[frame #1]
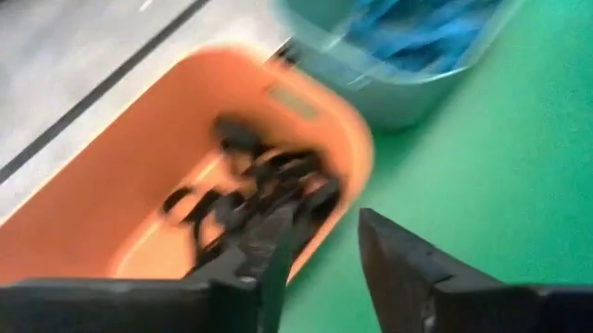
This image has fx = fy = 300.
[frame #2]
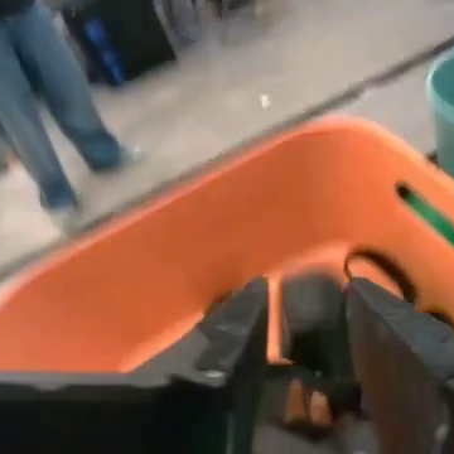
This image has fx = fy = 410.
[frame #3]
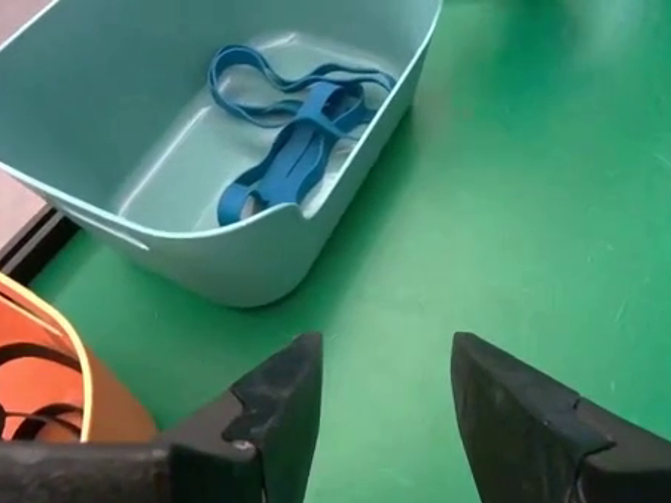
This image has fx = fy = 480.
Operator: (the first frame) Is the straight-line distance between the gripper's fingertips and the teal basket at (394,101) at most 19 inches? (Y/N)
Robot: Y
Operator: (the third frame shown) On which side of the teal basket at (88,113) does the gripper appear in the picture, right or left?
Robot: right
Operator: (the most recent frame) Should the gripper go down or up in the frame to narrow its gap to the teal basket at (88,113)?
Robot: up
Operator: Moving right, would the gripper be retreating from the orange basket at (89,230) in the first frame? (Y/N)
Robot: Y
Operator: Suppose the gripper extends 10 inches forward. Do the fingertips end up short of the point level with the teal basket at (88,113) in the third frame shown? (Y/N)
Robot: N
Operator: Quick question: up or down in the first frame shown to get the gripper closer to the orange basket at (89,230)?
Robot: down
